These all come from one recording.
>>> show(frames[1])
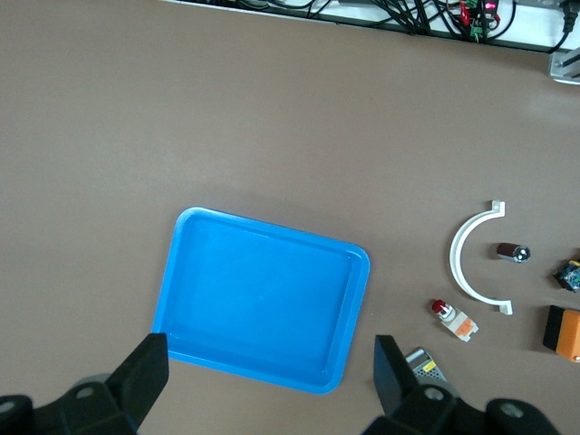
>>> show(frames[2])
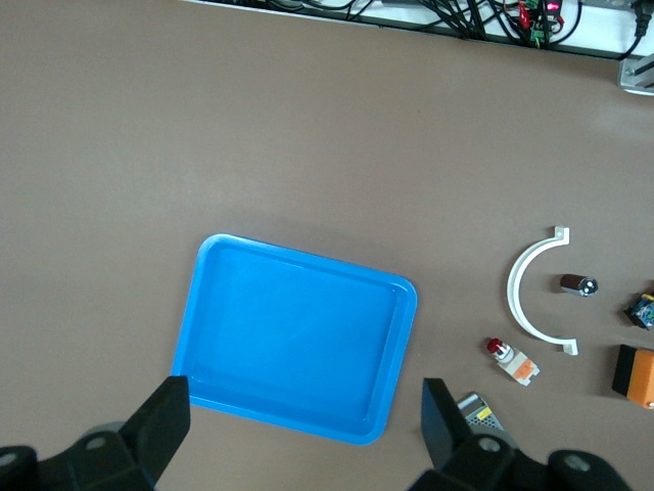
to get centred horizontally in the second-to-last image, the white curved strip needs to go left.
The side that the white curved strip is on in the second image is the right.
